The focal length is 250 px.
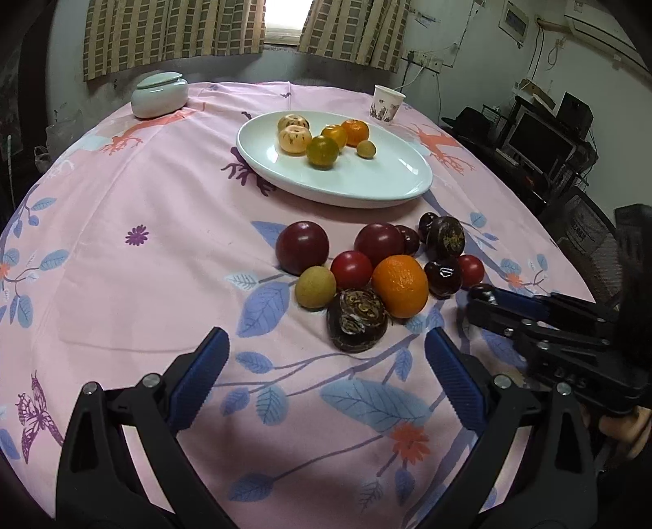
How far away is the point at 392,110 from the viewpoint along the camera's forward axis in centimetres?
46.7

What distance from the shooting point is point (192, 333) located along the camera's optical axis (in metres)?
0.137

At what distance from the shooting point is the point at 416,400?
0.132 metres

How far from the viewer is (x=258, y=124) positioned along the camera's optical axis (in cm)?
30.7

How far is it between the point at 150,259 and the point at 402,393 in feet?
0.688

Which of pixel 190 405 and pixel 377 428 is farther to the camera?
pixel 377 428

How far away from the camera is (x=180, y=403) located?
0.062 meters

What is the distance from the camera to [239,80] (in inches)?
35.44

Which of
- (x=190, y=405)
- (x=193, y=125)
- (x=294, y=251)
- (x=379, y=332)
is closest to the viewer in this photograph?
(x=190, y=405)

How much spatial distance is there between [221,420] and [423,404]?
0.120 m

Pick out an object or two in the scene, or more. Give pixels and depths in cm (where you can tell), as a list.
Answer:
- monitor [534, 138]
- paper cup [387, 103]: 45.5 cm
- white lidded jar [159, 94]: 34.0 cm
- dark brown patterned fruit [356, 319]: 14.9 cm

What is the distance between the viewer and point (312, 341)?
0.499ft

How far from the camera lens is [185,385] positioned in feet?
0.223

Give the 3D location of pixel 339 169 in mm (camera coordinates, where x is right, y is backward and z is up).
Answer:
(17, -301, 112)

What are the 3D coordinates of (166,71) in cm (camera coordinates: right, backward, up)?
(-74.2, -73.7, 86.7)

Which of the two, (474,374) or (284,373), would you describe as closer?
(474,374)

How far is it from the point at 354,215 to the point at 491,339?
0.587 feet

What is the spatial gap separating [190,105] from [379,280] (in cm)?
56.1
